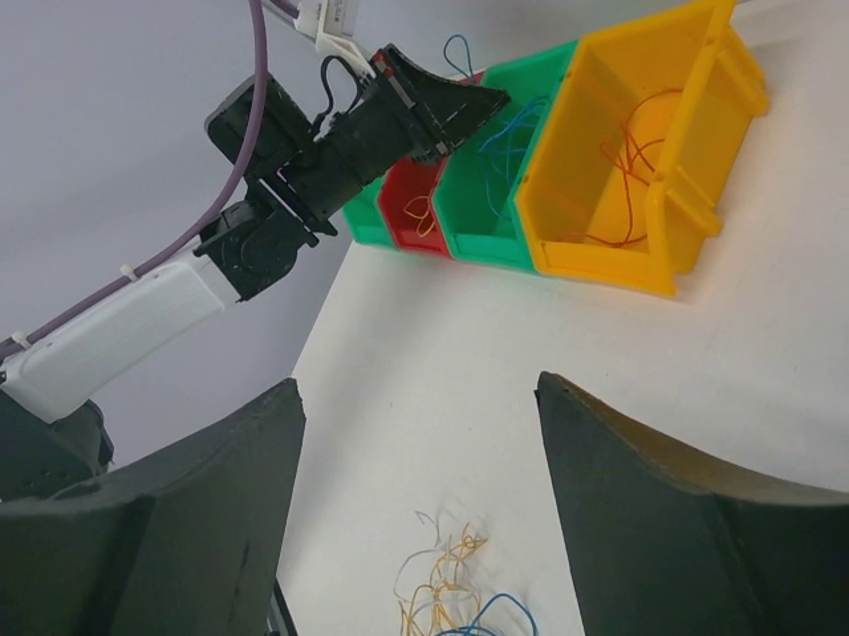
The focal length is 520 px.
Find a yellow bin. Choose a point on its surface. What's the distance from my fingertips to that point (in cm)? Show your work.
Where the fingertips would meet: at (421, 386), depth ≈ 14.9 cm
Yellow bin: at (661, 93), depth ≈ 40.1 cm
Ahead = object depth - fingertip depth = 40.1 - 14.9 = 25.2 cm
Right of the fingertips ≈ 18.5 cm
Down from the fingertips ≈ -19.9 cm
Straight-line distance = √(ahead² + right² + down²) = √(25.2² + 18.5² + (-19.9)²) = 37.1 cm
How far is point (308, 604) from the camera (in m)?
0.57
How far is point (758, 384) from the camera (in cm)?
29.4
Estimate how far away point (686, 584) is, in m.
0.07
